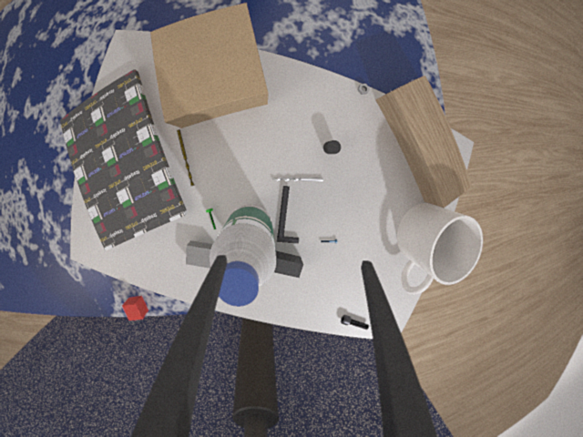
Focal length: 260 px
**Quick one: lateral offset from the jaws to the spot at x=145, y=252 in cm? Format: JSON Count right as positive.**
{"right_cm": -20.9}

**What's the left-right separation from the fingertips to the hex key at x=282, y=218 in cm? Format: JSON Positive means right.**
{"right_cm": -1.8}

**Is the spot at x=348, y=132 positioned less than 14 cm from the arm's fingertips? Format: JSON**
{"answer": false}

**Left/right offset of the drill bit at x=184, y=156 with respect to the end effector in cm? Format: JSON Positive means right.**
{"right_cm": -14.0}

